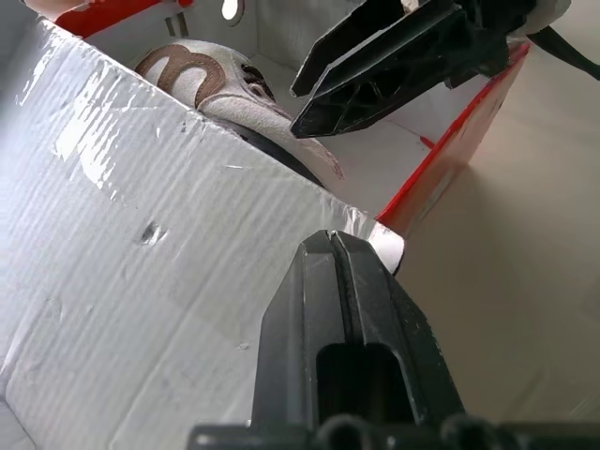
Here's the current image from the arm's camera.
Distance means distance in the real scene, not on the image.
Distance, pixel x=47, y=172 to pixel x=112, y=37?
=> ~68 millimeters
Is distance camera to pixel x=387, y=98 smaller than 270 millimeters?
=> Yes
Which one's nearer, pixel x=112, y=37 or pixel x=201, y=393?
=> Pixel x=201, y=393
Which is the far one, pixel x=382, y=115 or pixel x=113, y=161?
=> Pixel x=382, y=115
